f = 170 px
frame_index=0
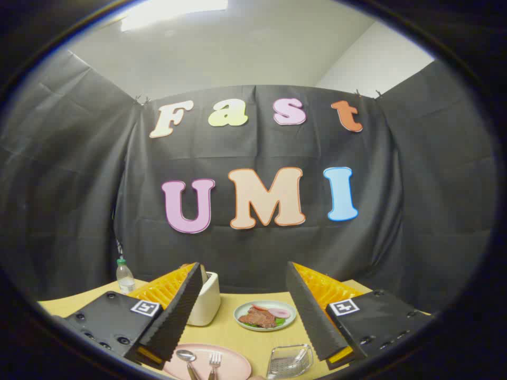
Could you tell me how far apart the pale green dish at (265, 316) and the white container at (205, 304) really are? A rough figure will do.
Approximately 189 millimeters.
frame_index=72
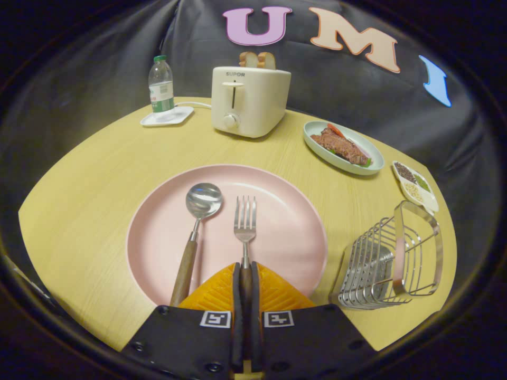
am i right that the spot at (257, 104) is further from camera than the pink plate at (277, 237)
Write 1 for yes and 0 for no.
1
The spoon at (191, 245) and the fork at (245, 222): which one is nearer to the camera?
That's the spoon.
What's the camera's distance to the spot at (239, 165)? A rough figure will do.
Around 229 millimeters.
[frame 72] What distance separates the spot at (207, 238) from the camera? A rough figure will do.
That's 177 millimeters.
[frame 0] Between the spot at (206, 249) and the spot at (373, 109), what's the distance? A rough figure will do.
It comes to 1374 millimeters.
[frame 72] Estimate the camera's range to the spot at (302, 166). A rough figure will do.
The depth is 295 millimeters.
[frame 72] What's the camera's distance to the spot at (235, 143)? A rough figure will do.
Roughly 327 millimeters from the viewpoint.
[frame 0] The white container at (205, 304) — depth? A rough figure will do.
Depth: 377 millimeters.
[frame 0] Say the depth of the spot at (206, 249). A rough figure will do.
Its depth is about 754 millimeters.
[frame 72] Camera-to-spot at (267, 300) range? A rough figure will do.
I'd say 81 millimeters.
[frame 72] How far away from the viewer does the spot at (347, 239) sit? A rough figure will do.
The spot at (347, 239) sits about 196 millimeters away.
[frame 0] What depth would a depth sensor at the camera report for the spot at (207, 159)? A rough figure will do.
The spot at (207, 159) sits about 850 millimeters away.
